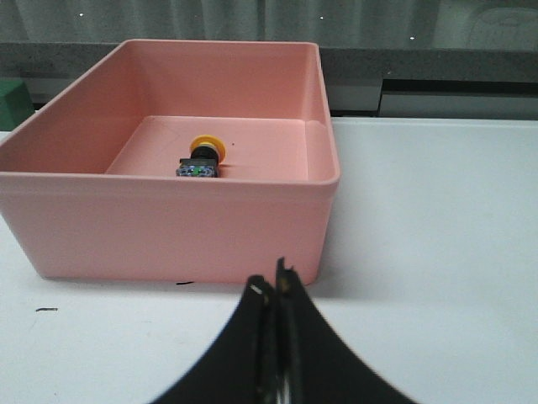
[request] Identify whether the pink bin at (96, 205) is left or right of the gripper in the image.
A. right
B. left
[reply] B. left
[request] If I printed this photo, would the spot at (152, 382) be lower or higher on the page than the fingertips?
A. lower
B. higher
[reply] A. lower
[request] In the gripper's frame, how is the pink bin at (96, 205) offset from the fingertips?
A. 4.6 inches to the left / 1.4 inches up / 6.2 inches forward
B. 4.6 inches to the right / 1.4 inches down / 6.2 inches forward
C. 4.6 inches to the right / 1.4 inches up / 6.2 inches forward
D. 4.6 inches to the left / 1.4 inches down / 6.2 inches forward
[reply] D. 4.6 inches to the left / 1.4 inches down / 6.2 inches forward
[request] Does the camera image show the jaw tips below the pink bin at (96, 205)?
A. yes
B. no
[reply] A. yes
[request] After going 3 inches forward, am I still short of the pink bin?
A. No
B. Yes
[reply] B. Yes
